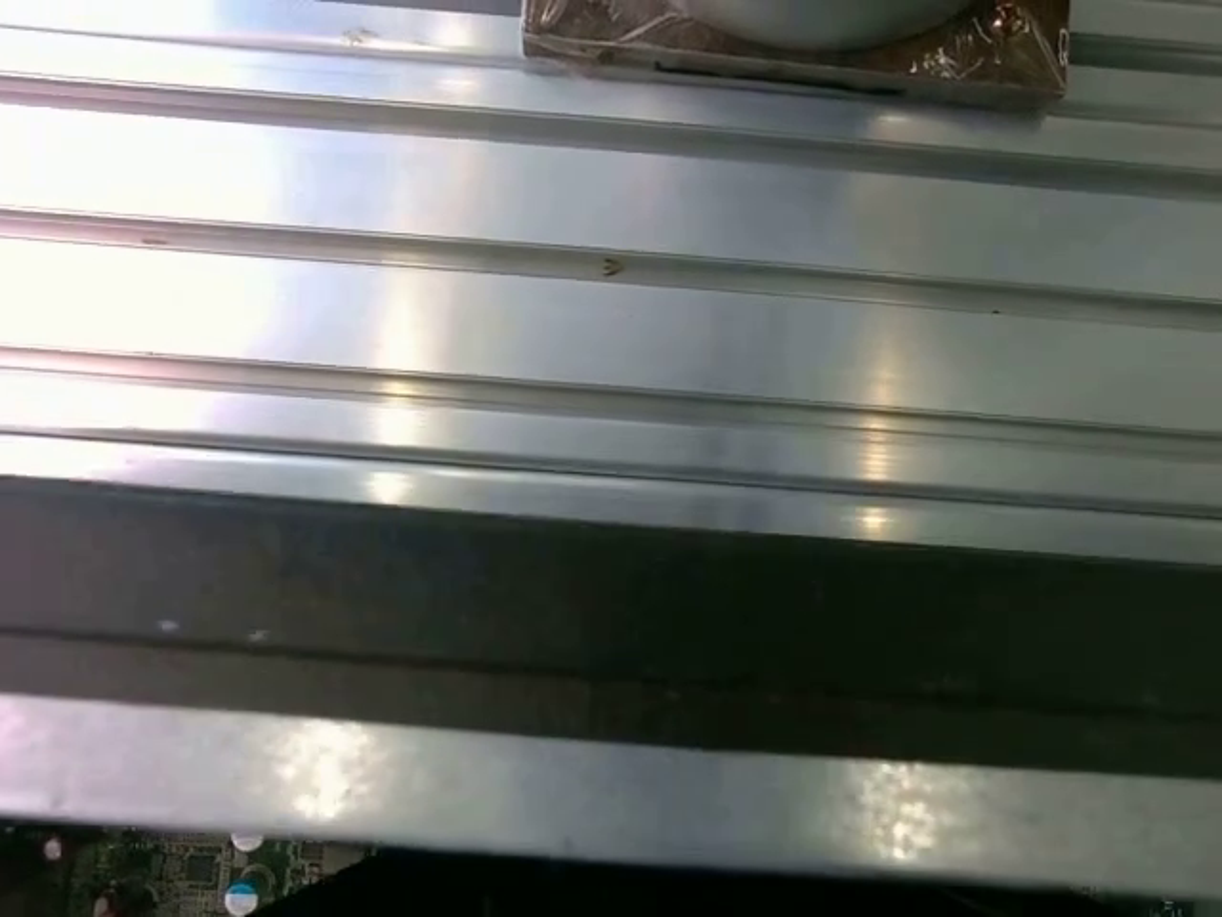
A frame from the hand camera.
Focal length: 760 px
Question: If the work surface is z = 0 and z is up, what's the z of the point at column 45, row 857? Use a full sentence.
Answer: The point at column 45, row 857 is 36 millimeters above the work surface.

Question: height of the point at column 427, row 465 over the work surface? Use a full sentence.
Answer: The point at column 427, row 465 is 0 millimeters above the work surface.

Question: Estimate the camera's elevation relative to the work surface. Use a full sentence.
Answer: The camera is 219 millimeters above the work surface.

